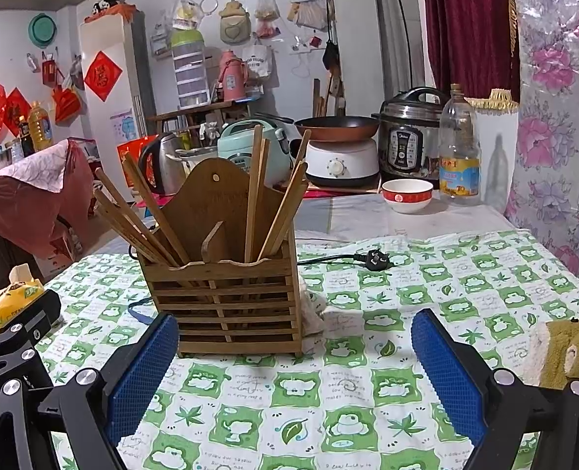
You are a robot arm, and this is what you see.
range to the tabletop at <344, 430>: 20.2 centimeters
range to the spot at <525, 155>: 47.4 centimeters
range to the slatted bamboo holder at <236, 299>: 27.5 centimeters
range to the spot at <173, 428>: 21.4 centimeters
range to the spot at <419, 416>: 19.8 centimeters
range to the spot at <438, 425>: 18.5 centimeters
